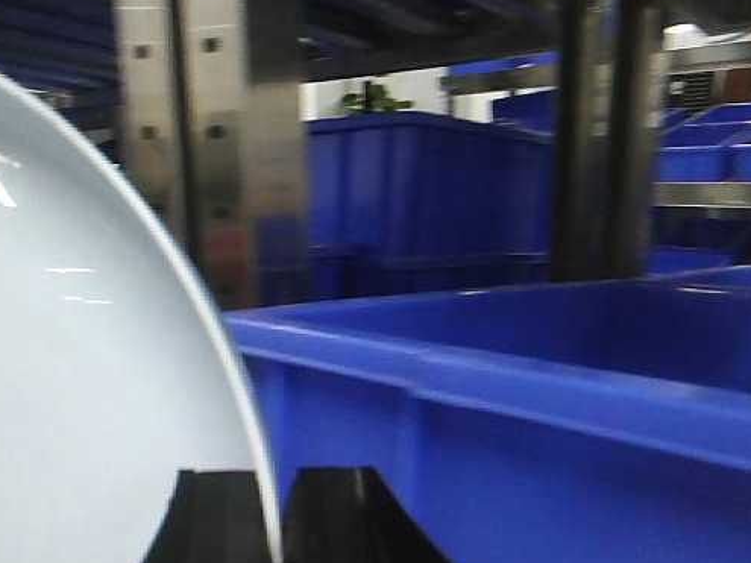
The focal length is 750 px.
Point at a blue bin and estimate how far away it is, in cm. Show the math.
Pixel: (404, 181)
Edges: (430, 114), (430, 254)
Span in pixels = 254 - 114 = 140 px
True span ≈ 16.1 cm
Depth = focal length * true span / span in pixels = 750 * 16.1 / 140 = 86.3 cm
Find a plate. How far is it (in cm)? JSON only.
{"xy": [14, 363], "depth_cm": 15.8}
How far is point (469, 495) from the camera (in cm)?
25.7
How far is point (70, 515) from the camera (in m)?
0.156
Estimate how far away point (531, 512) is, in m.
0.240
